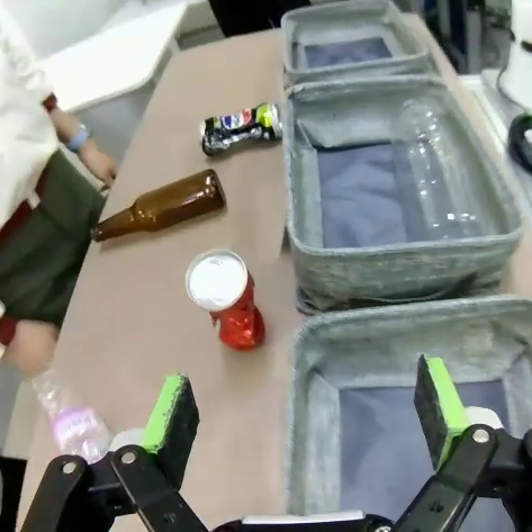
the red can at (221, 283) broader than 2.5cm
Yes
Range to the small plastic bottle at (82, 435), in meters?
0.358m
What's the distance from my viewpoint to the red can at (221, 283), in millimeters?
326mm
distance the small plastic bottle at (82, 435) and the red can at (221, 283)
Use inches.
8.1in
